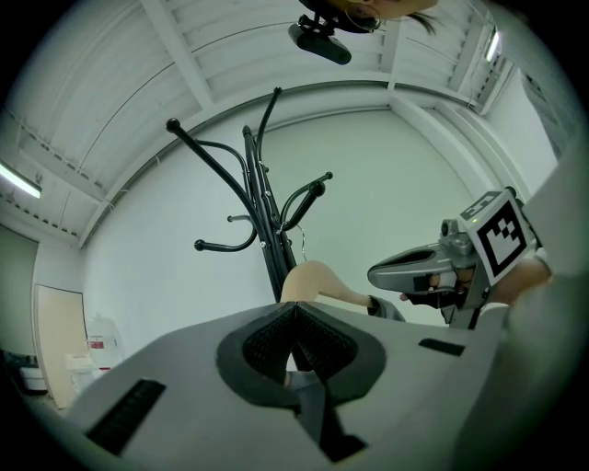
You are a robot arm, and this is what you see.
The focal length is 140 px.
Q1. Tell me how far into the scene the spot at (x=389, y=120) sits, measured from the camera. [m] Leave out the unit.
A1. 0.937

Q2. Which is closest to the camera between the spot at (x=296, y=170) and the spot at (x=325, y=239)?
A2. spot at (x=325, y=239)

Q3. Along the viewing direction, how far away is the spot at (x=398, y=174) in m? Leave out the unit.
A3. 0.752

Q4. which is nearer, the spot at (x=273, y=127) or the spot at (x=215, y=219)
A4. spot at (x=215, y=219)

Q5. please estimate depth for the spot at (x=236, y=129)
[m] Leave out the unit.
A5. 0.855

